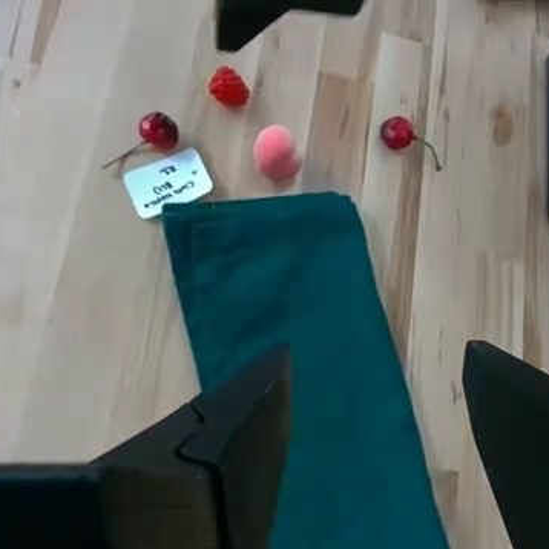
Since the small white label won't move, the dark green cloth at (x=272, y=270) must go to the left in the image to meet it.
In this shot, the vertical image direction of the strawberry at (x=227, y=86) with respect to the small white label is up.
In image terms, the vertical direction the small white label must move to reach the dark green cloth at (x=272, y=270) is down.
